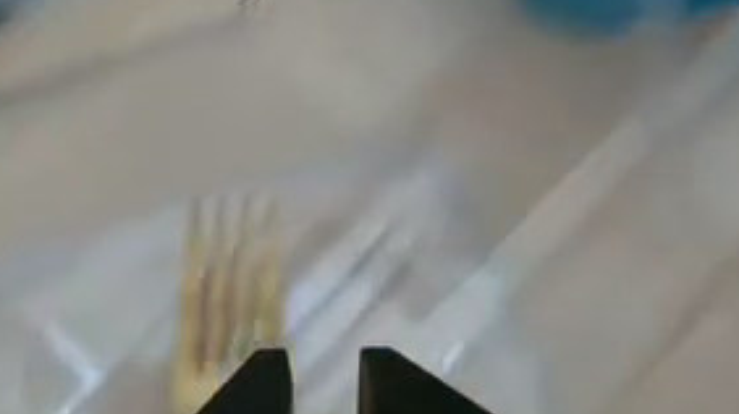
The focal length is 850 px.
is the gold fork near (229,292) closer than 30 cm to the camera
=> yes
is the surface at (339,161) closer than 10 cm to the camera
=> no
is the surface at (703,352) closer than 40 cm to the camera
=> yes
is the surface at (93,40) closer than 10 cm to the camera
=> no
is the surface at (279,192) closer than 40 cm to the camera
=> yes
